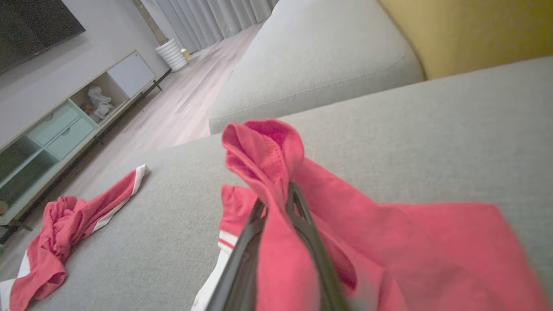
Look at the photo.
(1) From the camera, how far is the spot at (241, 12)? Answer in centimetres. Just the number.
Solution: 338
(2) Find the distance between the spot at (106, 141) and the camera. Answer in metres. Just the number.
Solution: 2.20
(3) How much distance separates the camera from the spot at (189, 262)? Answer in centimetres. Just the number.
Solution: 23
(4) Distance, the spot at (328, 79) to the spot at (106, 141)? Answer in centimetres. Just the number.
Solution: 251
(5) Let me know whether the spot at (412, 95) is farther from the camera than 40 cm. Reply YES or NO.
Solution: NO
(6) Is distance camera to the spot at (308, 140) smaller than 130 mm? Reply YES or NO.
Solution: NO
